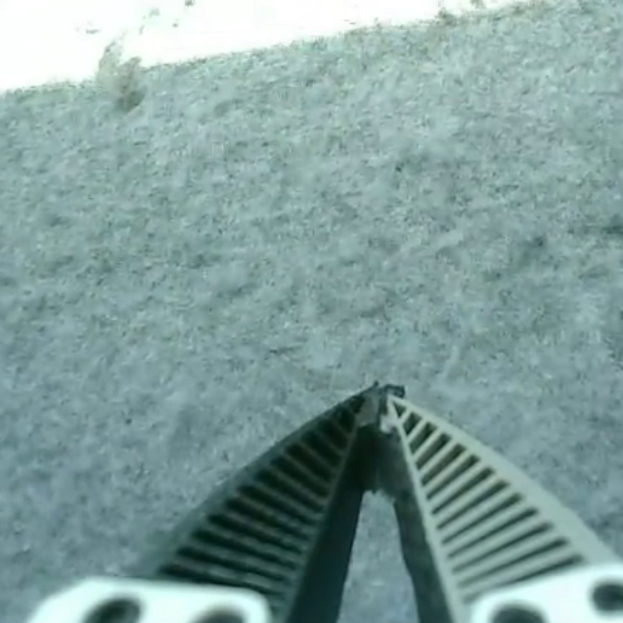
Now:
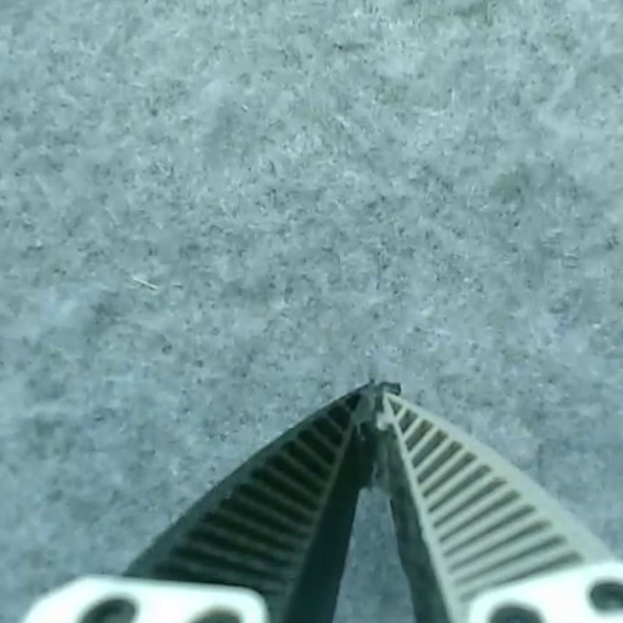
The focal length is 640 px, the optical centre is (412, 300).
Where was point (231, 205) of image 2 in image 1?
[189, 493]
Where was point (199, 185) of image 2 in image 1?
[162, 479]
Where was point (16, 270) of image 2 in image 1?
[3, 577]
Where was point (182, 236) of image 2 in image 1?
[147, 527]
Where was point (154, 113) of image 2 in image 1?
[126, 423]
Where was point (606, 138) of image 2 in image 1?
[489, 396]
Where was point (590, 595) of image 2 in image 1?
on the gripper
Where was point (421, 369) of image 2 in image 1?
out of view
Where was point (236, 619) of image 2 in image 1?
on the gripper
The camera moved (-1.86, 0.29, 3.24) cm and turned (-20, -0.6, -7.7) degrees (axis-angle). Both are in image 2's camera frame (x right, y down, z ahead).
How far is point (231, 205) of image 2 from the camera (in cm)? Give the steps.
In image 1: (189, 493)
Lens distortion: small
With the camera's turn undone = (189, 493) rotated by (20, 0.6, 7.7) degrees = (196, 235)
Parallax in x = 196 - 231 = -35 px
Pixels from centre = 196 - 412 = -216 px
Depth = (focal length * move right - pixels from centre * move ahead) / parallax = (640 * (-1.86) - (-216) * 3.24) / (-35) = (-1190.4 - (-699.84)) / (-35) = -490.56 / (-35) = 14.0 cm
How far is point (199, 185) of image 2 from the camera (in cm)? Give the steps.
In image 1: (162, 479)
Lens distortion: small
With the camera's turn undone = (162, 479) rotated by (20, 0.6, 7.7) degrees = (170, 218)
Parallax in y = 218 - 185 = 33 px
Pixels from centre = 218 - 300 = -82 px
Depth = (focal length * move down - pixels from centre * move ahead) / parallax = (640 * 0.29 - (-82) * 3.24) / 33 = (185.6 - (-265.68)) / 33 = 451.28 / 33 = 13.7 cm
